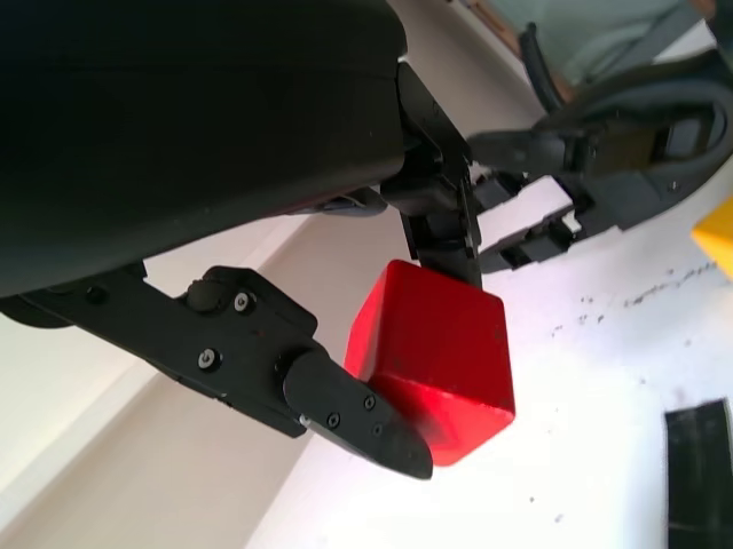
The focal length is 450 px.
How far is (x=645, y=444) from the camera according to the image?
0.21 meters

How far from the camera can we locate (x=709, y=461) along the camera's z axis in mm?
187

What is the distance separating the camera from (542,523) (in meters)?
0.22

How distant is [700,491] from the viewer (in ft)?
0.59

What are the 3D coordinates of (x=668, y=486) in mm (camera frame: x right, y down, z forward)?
(130, 93, 191)

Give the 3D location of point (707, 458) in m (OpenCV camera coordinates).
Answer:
(0.144, 0.079, 0.188)

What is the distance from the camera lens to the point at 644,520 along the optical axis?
0.19 metres

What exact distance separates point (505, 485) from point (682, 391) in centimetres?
10.7

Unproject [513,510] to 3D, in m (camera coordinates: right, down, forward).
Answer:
(0.080, 0.131, 0.243)

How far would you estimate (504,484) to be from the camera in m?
0.26

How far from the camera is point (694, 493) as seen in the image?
0.18 m

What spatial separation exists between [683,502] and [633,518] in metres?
0.02

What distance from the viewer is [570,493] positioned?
223mm

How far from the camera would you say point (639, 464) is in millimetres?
207
